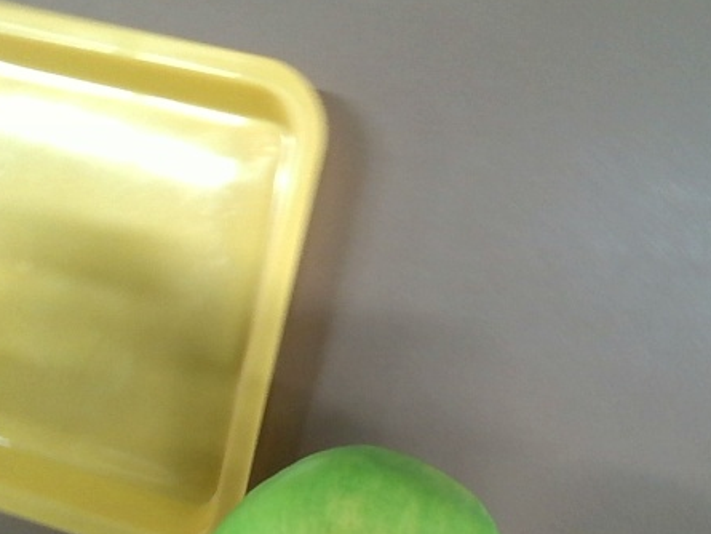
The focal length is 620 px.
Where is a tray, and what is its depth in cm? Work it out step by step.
Position in the image: (95, 187)
Edge pixels: (5, 510), (108, 25)
Size in the image = sqrt((108 - 5)^2 + (510 - 25)^2) = 496 px
True size ≈ 26.1 cm
Distance from the camera = focal length * true size / size in the image = 620 * 26.1 / 496 = 32.6 cm
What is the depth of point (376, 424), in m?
0.332
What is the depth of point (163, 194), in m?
0.335
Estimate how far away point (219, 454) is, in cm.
34.2
